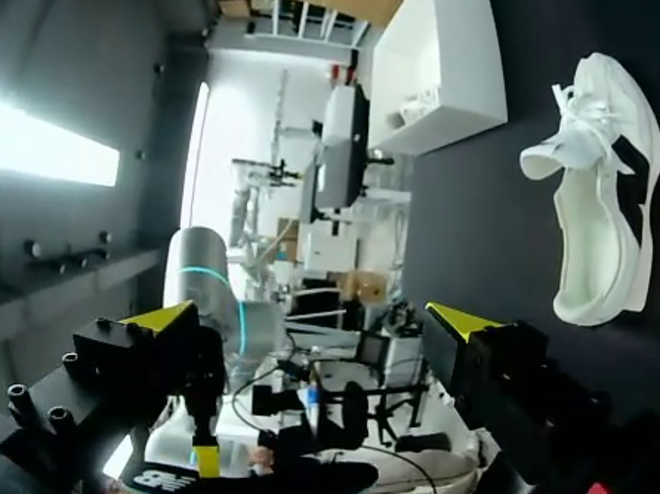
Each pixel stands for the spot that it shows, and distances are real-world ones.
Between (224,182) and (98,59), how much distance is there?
2.812 m

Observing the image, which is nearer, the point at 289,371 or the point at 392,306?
the point at 289,371

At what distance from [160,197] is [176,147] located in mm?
878

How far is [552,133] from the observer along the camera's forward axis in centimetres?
34.2

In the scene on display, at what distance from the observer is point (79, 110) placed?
223.1 cm

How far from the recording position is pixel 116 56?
2578 mm

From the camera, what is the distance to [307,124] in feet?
16.168

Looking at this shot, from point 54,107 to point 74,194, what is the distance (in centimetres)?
101.2

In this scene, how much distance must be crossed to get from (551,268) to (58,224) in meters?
3.536

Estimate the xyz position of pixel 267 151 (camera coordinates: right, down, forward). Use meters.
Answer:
(-1.017, -1.530, 4.825)

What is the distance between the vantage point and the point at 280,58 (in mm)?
4667

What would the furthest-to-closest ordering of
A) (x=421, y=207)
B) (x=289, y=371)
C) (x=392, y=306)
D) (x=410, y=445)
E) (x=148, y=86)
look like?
(x=148, y=86) → (x=392, y=306) → (x=289, y=371) → (x=410, y=445) → (x=421, y=207)

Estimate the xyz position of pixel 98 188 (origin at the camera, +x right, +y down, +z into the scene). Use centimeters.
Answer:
(-280.8, -60.2, 300.6)

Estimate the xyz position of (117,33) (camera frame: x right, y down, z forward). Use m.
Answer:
(-2.491, -2.390, 2.376)

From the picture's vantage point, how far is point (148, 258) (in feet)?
14.131

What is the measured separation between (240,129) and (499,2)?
192.98 inches

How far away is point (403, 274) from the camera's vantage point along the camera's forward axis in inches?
33.87

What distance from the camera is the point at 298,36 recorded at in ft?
14.465

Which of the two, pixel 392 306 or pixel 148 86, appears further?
pixel 148 86

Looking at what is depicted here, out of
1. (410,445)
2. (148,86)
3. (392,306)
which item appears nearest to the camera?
(410,445)

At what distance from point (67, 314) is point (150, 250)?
6.707ft

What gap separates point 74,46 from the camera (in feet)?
5.699

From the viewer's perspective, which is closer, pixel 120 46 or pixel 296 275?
pixel 120 46
